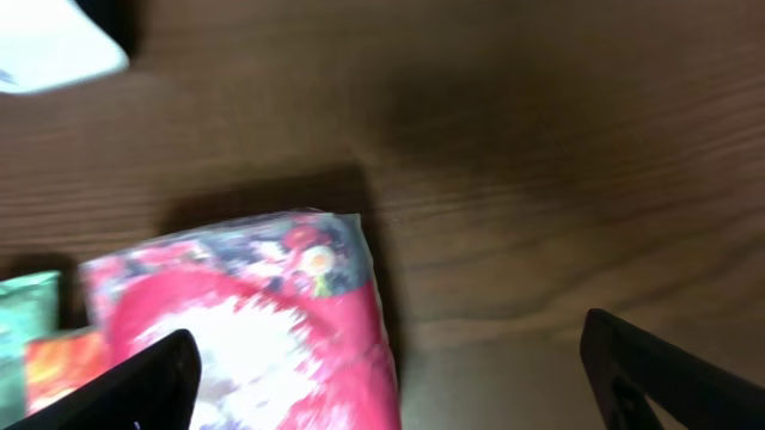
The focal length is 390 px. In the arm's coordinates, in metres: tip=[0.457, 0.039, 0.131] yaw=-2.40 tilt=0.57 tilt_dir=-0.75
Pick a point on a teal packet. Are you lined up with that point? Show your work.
Teal packet: pixel (28, 292)
Where the gripper would land: (390, 305)
Error right in the picture: about -0.202 m
Error up in the picture: about 0.006 m
Picture right, in the arm's axes = (cos(yaw), sin(yaw)) = (cos(-2.40), sin(-2.40)) = (-0.737, -0.675)
Picture up, in the arm's axes = (-sin(yaw), cos(yaw)) = (0.675, -0.737)
Move = error right * picture right + error up * picture up = -0.202 * (-0.737, -0.675) + 0.006 * (0.675, -0.737) = (0.153, 0.132) m
Target = tip + move = (0.457, 0.039) + (0.153, 0.132) = (0.610, 0.171) m
Distance to move = sqrt(0.153^2 + 0.132^2) = 0.202 m
Lined up (within 0.02 m)? 0.202 >= 0.02, so no
